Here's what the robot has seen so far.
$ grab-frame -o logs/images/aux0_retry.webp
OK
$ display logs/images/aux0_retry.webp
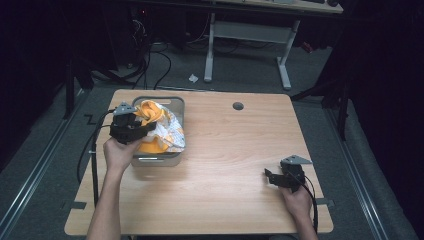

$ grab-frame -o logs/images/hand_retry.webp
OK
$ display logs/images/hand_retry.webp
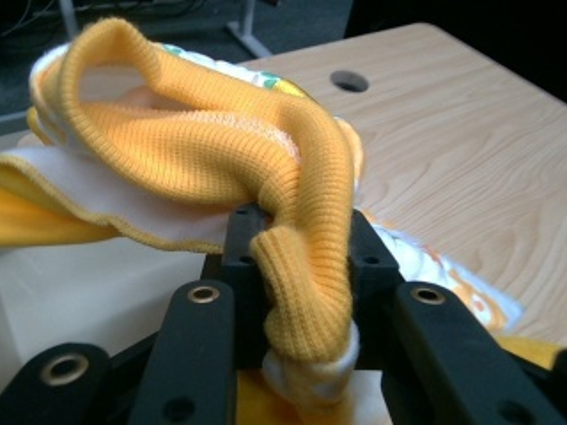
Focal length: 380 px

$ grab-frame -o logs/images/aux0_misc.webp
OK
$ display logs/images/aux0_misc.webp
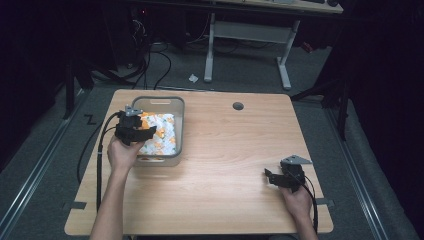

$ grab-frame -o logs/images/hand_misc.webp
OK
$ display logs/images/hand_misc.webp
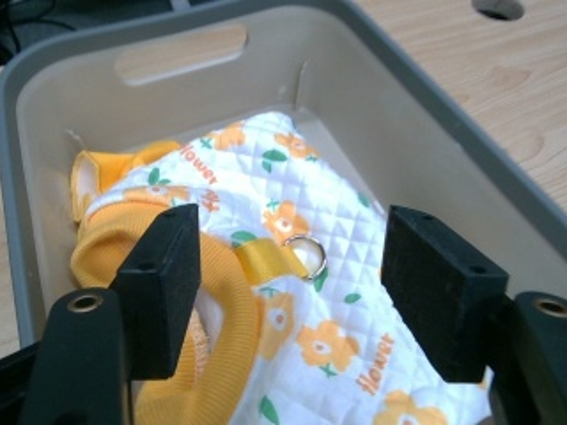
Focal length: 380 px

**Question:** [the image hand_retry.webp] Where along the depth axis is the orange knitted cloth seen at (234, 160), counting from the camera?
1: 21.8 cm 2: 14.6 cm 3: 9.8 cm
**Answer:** 3

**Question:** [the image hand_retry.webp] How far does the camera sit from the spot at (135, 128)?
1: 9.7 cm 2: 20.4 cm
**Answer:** 1

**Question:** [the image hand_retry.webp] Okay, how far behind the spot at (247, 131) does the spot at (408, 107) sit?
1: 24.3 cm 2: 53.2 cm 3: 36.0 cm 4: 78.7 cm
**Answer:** 3

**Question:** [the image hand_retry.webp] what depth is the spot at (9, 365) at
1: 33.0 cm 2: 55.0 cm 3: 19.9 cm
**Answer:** 3

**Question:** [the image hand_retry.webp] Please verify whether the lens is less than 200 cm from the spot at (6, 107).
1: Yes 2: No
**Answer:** 1

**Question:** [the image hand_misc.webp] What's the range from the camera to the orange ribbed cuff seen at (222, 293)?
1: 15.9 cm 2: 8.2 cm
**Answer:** 1

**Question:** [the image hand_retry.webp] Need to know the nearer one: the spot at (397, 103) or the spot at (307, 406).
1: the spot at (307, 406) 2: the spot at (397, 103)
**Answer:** 1

